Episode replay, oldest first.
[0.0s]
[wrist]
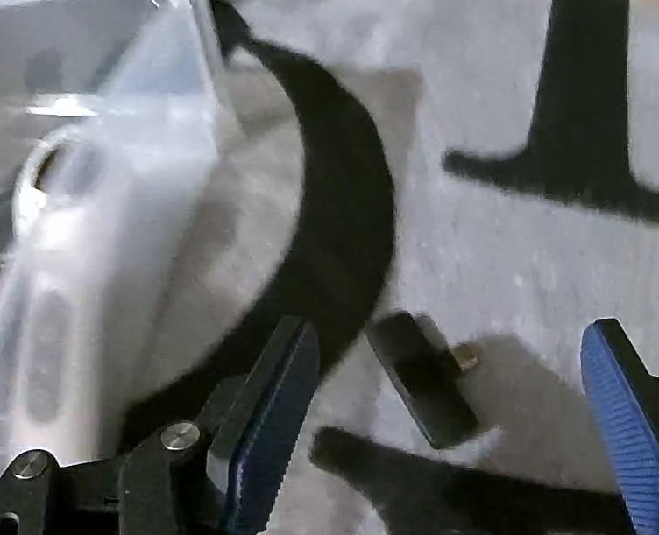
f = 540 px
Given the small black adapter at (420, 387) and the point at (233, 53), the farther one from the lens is the point at (233, 53).
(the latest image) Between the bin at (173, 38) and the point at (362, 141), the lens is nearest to the bin at (173, 38).
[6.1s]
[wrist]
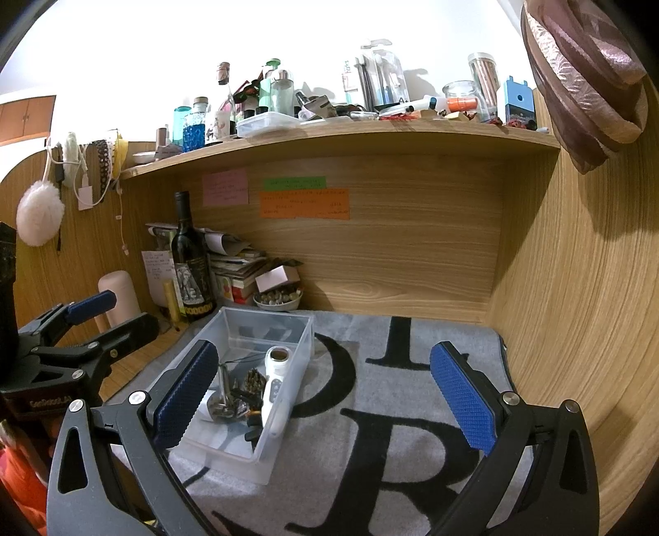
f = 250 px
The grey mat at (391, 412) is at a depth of 0.278 meters.
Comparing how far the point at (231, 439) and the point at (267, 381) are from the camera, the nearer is the point at (231, 439).
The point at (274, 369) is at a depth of 0.322 meters.
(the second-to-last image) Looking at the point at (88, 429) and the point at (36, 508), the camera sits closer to the point at (36, 508).
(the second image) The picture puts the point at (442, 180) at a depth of 0.401 meters.
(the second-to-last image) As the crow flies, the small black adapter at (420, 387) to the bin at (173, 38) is 0.139 meters.
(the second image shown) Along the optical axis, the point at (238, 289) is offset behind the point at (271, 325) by 0.104 meters.
